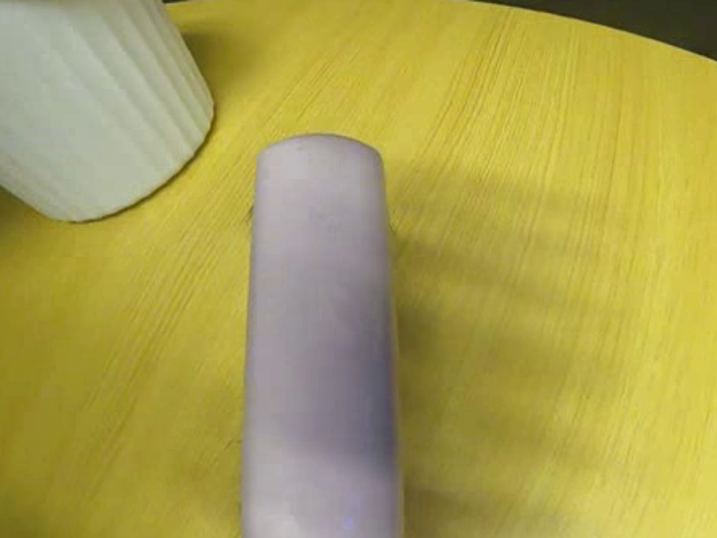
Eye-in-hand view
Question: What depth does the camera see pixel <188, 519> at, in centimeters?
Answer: 19.6 centimeters.

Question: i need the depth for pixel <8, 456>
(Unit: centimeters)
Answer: Its depth is about 22.0 centimeters.

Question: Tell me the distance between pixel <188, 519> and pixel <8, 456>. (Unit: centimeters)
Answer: About 12.3 centimeters apart.

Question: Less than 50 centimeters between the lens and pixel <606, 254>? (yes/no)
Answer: Yes

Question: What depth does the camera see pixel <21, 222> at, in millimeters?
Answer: I'd estimate 291 millimeters.

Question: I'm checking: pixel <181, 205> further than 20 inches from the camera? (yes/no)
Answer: No

